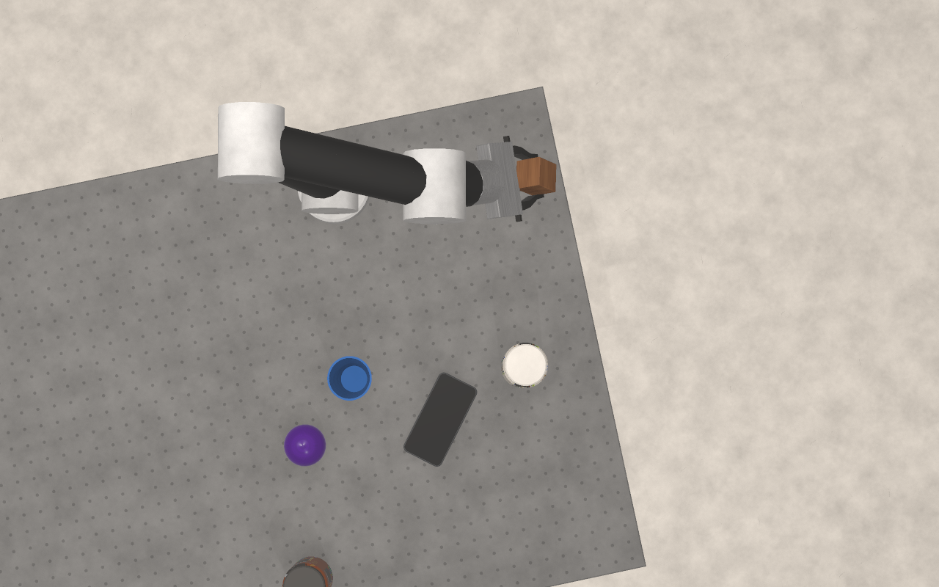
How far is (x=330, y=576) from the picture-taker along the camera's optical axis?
2461 mm

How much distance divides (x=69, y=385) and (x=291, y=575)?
0.489 metres

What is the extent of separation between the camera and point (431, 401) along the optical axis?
2.514m

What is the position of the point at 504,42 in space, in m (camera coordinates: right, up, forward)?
(0.073, 0.529, 3.290)

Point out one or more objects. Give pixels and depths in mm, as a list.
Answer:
- ball (304, 445): 2451 mm
- cube (536, 176): 2379 mm

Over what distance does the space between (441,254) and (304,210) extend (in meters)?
0.247

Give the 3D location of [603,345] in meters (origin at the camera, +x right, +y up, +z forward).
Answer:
(0.279, -0.108, 3.251)

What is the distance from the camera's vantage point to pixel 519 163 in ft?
7.892

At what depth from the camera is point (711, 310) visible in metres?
3.256

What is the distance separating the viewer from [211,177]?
100.16 inches

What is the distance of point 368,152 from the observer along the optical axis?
2.132 m

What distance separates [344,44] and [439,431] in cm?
109.9

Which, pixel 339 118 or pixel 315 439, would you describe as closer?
pixel 315 439

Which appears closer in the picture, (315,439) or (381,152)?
(381,152)

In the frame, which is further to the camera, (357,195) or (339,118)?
(339,118)

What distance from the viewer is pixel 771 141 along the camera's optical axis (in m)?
3.279

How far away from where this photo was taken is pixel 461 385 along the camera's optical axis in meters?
2.516

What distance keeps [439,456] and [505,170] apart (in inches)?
19.33
